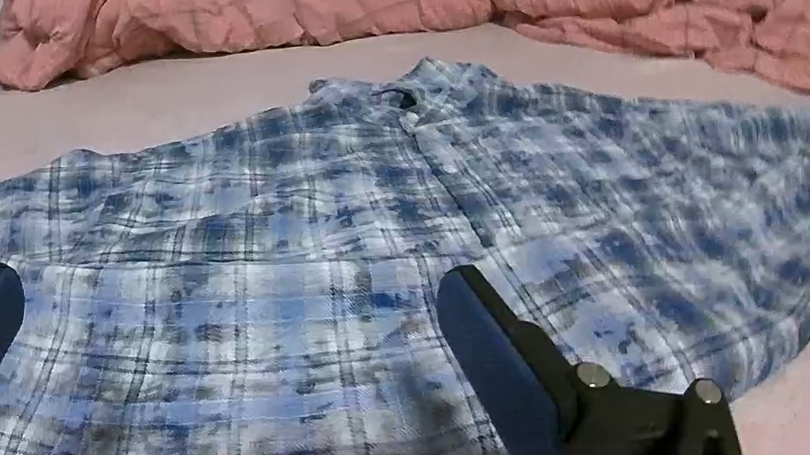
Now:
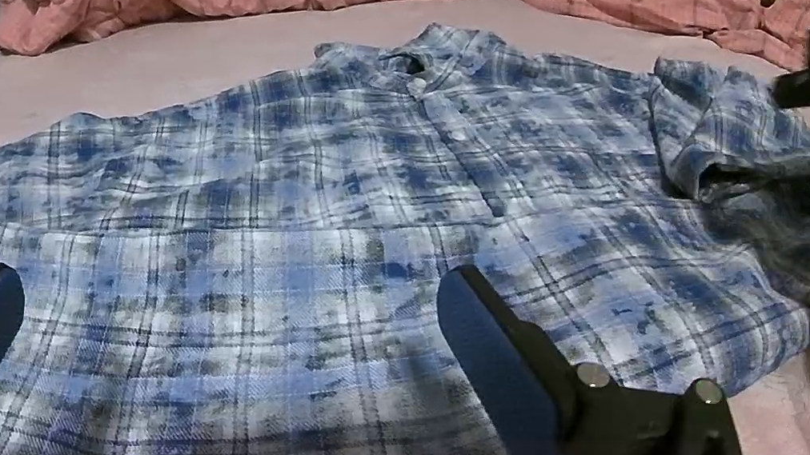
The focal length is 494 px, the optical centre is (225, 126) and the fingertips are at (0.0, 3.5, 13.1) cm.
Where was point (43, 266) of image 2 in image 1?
[45, 297]
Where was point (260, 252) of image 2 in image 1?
[253, 284]
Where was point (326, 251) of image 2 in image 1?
[316, 283]
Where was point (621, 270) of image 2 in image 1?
[604, 293]
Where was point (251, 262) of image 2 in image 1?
[244, 294]
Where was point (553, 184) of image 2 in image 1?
[541, 212]
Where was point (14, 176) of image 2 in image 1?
[15, 210]
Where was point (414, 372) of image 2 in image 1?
[400, 396]
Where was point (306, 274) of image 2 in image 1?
[298, 305]
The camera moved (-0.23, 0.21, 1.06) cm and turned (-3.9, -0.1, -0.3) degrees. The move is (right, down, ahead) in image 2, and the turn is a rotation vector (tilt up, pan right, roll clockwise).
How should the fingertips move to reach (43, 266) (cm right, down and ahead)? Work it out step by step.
In image 1: (45, 297)
Lens distortion: too large to triangulate
Depth by eye ≈ 21.7 cm
Right of the camera ≈ -8.6 cm
Down from the camera ≈ 6.7 cm
From the fingertips = (right, down, depth) - fingertips = (-8.6, 6.7, 21.7) - (0.0, 3.5, 13.1) = (-8.6, 3.2, 8.6) cm
Between the fingers? no
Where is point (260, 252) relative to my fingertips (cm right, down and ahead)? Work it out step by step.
In image 1: (253, 284)
Lens distortion: small
Corrected for the turn = (253, 284) rotated by (3.9, 0.1, 0.3) degrees = (253, 248)
Disparity in x = 253 - 260 = -7 px, too small to triangulate
Depth by eye ≈ 20.8 cm
Right of the camera = (x - centre x) × depth / focal length = (260 - 225) × 20.8 / 494 = 1.5 cm
Down from the camera = (y - centre y) × depth / focal length = (252 - 126) × 20.8 / 494 = 5.3 cm
From the fingertips = (right, down, depth) - fingertips = (1.5, 5.3, 20.8) - (0.0, 3.5, 13.1) = (1.5, 1.8, 7.7) cm
Between the fingers? no
